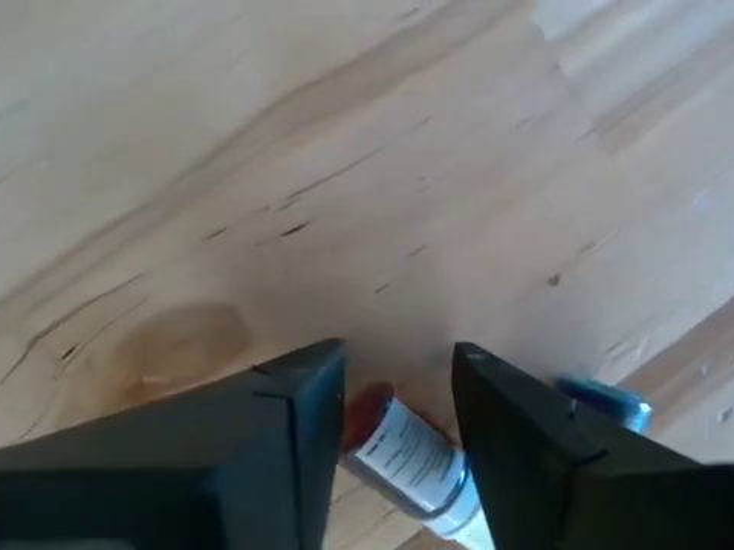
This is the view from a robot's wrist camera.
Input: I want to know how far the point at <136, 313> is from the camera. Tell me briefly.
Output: Along the camera's viewing axis, the point at <136, 313> is 8.9 centimeters out.
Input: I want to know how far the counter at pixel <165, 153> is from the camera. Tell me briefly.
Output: Along the camera's viewing axis, the counter at pixel <165, 153> is 8.8 centimeters out.
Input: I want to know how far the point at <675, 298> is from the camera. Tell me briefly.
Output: Along the camera's viewing axis, the point at <675, 298> is 10.9 centimeters out.
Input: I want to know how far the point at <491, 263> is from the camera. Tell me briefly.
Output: Along the camera's viewing axis, the point at <491, 263> is 10.1 centimeters out.
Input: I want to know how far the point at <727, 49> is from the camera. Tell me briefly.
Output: Along the camera's viewing axis, the point at <727, 49> is 10.7 centimeters out.
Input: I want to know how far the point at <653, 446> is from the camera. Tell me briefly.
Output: Along the camera's viewing axis, the point at <653, 446> is 6.3 centimeters out.
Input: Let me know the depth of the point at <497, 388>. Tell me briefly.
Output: The point at <497, 388> sits 8.1 centimeters from the camera.
